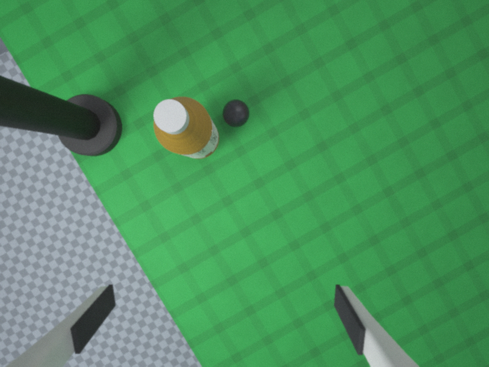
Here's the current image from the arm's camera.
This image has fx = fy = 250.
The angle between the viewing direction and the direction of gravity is 3 degrees.
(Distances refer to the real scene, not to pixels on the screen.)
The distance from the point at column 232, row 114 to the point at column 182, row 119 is 12.9cm.
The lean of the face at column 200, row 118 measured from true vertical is 31 degrees.
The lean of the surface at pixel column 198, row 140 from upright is 31 degrees.
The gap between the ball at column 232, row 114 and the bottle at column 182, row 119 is 1.6cm.
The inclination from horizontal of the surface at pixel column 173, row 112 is 0 degrees.
